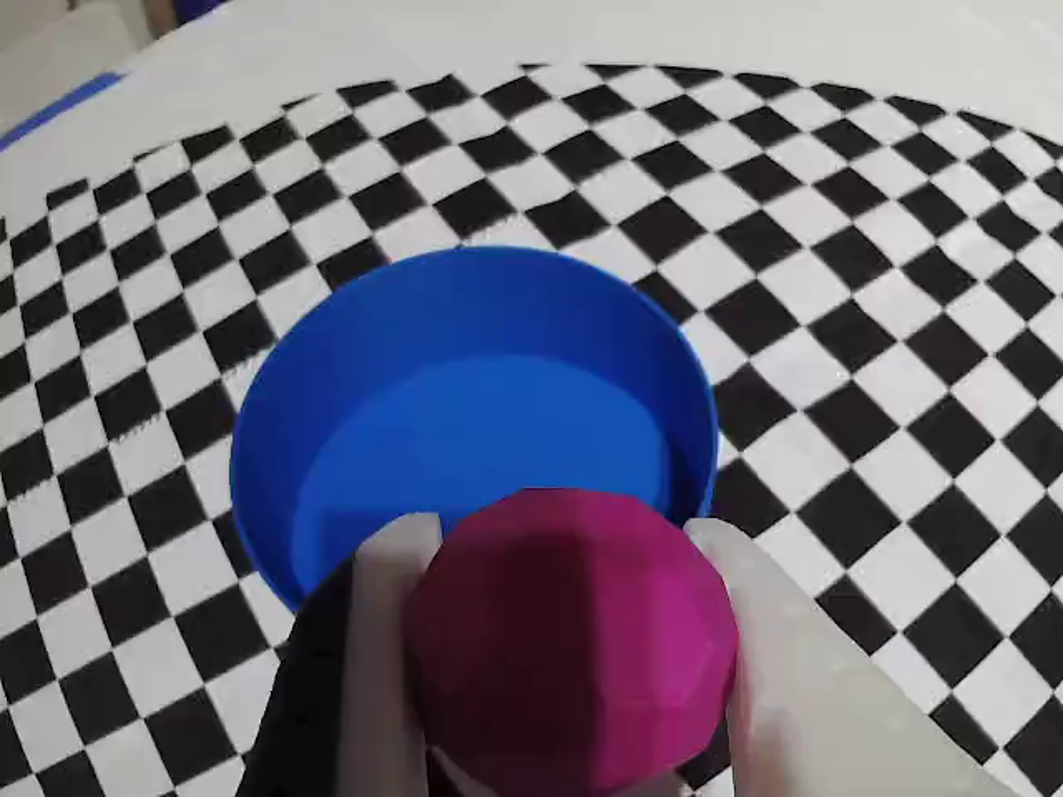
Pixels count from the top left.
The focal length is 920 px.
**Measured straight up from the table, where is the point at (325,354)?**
2.4 cm

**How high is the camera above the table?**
19.5 cm

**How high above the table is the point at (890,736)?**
11.8 cm

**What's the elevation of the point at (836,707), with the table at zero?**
11.5 cm

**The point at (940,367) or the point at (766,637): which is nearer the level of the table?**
The point at (940,367)

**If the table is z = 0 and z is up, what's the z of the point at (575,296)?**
2.7 cm

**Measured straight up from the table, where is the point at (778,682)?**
11.1 cm

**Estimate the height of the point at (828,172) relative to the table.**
0.0 cm

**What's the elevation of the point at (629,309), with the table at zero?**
3.3 cm

